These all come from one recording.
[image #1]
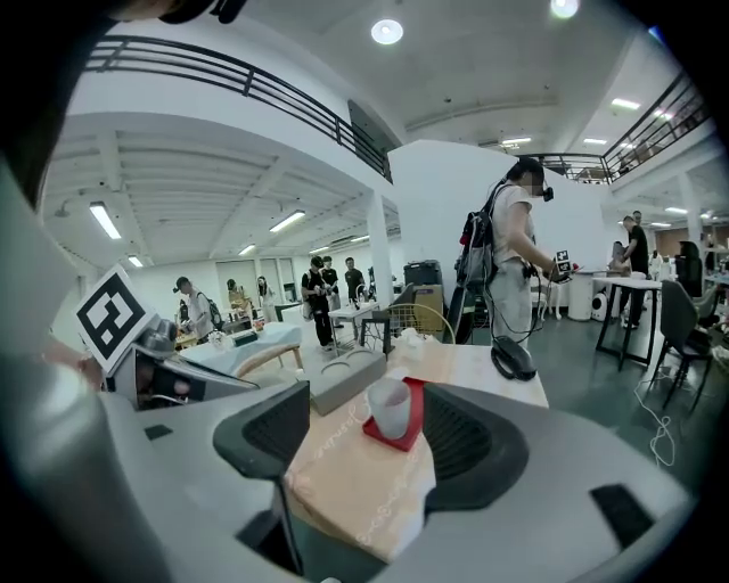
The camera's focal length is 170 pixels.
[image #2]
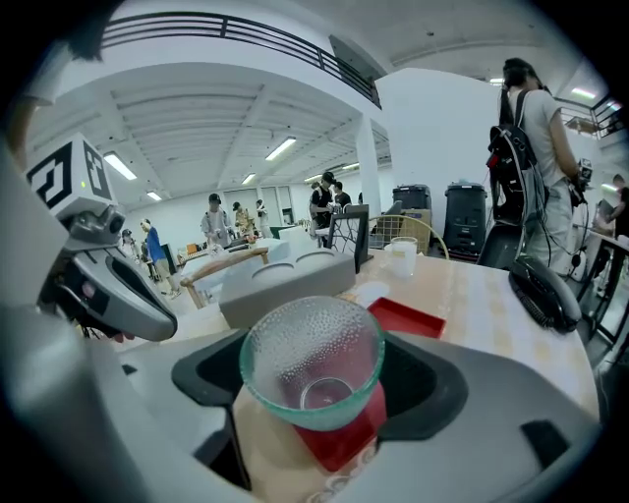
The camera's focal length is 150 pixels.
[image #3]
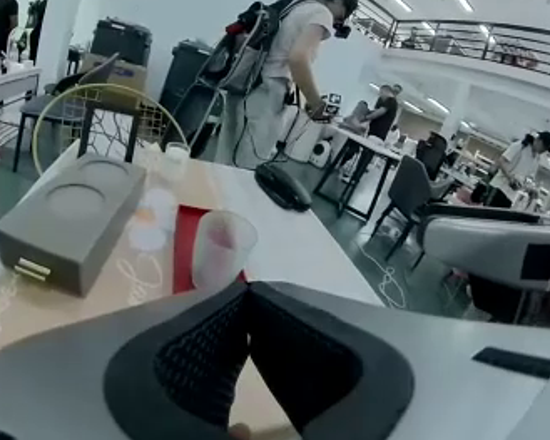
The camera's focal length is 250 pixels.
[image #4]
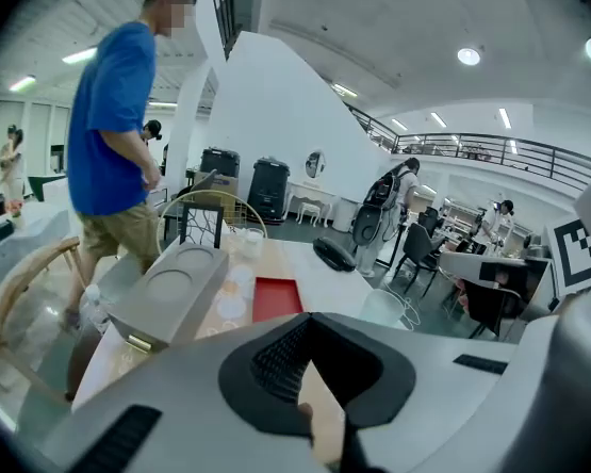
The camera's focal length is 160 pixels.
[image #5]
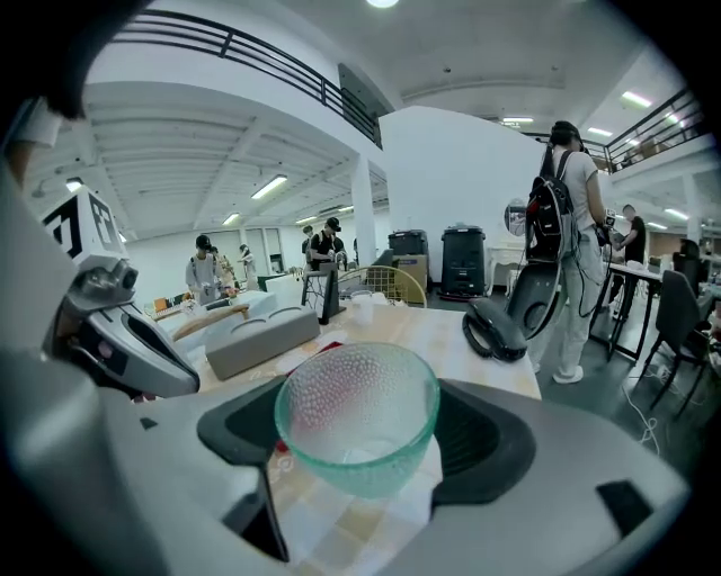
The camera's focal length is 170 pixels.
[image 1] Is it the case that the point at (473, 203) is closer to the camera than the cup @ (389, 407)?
No.

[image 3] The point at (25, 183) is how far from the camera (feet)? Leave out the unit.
3.5

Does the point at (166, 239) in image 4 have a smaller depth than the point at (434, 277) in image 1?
Yes.

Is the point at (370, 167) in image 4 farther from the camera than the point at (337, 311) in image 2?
Yes.

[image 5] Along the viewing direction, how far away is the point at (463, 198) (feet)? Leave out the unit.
7.5

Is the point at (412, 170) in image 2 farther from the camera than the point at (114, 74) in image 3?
Yes.

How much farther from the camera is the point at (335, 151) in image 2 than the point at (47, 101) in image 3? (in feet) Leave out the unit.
8.2

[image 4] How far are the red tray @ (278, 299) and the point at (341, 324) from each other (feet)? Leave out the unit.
0.9

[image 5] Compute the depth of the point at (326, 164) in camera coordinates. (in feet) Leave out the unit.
8.8

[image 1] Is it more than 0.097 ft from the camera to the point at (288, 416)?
Yes.

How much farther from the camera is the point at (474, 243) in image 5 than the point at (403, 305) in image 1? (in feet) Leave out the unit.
1.4

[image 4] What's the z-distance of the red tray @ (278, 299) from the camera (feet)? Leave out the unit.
1.1

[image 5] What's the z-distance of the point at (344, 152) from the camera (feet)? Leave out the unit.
6.9

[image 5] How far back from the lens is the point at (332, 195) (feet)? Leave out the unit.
13.3

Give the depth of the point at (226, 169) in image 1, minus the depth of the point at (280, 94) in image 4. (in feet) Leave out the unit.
-2.7

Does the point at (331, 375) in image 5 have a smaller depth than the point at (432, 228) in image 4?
Yes.

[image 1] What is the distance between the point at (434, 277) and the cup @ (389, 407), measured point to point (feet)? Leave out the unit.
8.4

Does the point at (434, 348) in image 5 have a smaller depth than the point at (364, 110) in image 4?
Yes.

